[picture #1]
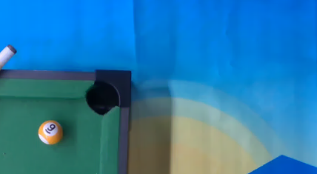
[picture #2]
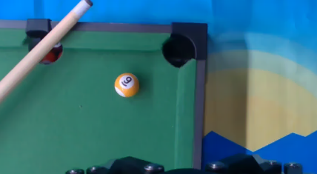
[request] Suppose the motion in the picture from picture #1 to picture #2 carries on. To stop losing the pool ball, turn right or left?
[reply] Right
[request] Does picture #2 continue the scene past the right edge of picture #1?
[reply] No
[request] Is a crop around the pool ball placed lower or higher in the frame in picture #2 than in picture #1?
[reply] Higher
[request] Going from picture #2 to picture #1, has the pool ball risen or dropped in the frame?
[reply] Dropped
